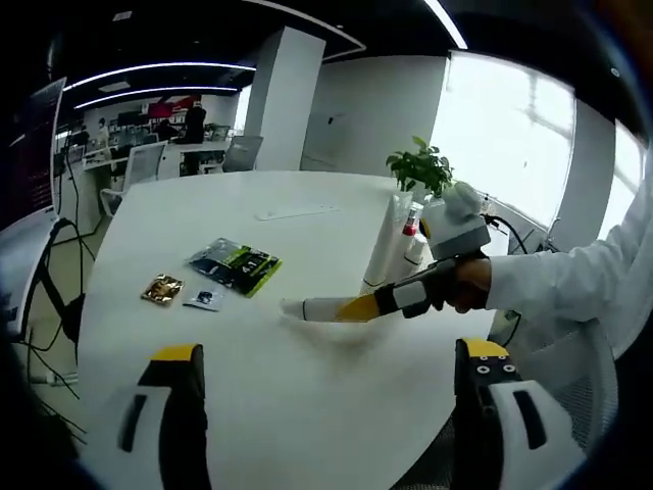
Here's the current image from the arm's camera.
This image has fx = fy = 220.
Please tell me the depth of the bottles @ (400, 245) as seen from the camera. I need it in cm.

33.8 cm

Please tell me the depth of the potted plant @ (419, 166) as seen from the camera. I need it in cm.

99.6 cm

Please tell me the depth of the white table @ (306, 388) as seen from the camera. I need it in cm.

20.1 cm

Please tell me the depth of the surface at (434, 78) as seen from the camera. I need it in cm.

190.7 cm

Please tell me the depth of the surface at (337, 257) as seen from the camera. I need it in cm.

45.9 cm

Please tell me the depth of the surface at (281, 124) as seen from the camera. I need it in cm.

254.9 cm

